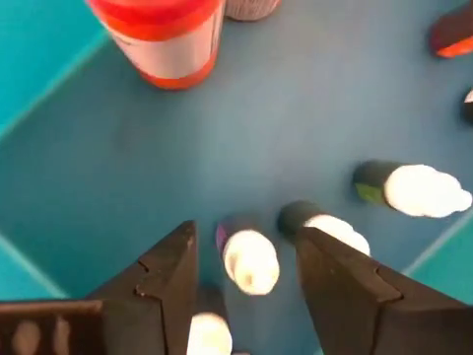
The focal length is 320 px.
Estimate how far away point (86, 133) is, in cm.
12.9
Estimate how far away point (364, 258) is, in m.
0.078
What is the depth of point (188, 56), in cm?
8.9
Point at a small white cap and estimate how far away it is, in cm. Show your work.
Pixel: (426, 192)
Edge pixels: (427, 216), (430, 166)
Span in the image = √((430 − 427)² + (216 − 166)²) = 50 px
True span ≈ 1.7 cm
Depth = focal length × true span ÷ span in the image = 320 × 1.7 ÷ 50 = 10.9 cm
